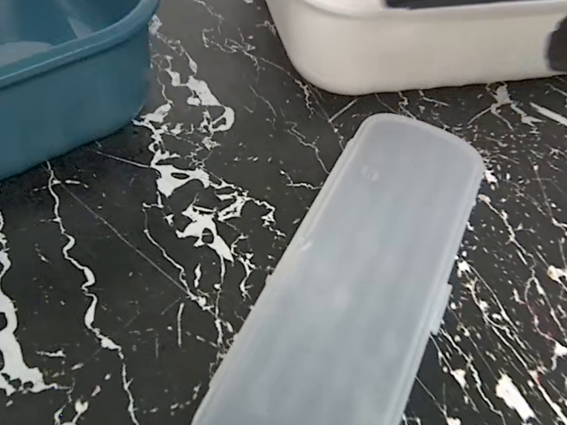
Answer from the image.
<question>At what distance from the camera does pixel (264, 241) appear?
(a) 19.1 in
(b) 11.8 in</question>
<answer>b</answer>
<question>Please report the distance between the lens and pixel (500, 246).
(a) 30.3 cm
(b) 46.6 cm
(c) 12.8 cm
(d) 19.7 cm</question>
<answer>a</answer>
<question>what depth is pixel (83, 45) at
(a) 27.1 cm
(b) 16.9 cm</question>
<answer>a</answer>
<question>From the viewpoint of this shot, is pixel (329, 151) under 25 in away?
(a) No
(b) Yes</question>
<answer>b</answer>
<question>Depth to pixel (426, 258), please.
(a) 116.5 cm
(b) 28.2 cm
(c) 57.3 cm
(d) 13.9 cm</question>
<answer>b</answer>
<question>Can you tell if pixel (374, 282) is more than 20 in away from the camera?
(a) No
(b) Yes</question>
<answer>a</answer>
